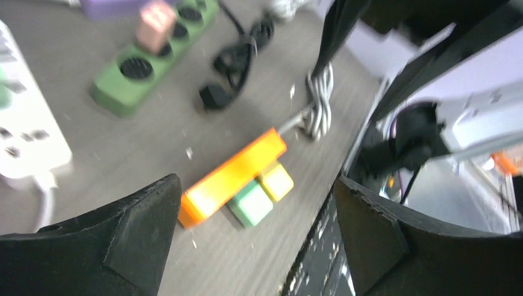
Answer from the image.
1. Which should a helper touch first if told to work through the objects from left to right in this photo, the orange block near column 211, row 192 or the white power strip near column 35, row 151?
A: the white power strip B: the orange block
A
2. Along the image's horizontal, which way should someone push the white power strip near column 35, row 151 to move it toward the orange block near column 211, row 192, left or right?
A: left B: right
B
